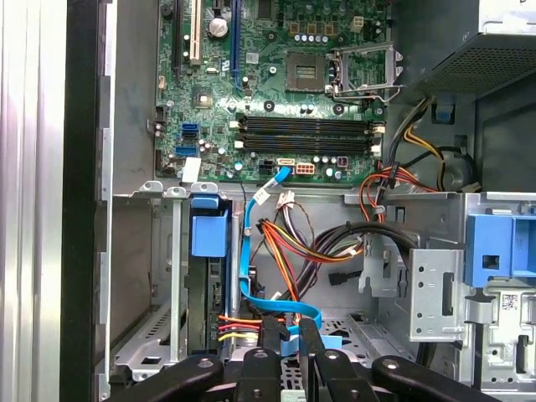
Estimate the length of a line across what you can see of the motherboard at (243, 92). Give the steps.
Real size ≈ 24.0 cm
Endpoints: (157, 92), (383, 92)
Size in the image = 383 − 157 = 226 px
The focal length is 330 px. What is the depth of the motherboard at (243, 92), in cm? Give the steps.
Depth = focal length × real size / size in the image = 330 × 24.0 / 226 = 35.0 cm
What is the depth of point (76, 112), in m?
0.197
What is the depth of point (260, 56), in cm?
35.8
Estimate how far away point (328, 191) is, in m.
0.371
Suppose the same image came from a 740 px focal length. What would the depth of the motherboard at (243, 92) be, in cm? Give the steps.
Depth = focal length × real size / size in the image = 740 × 24.0 / 226 = 78.6 cm
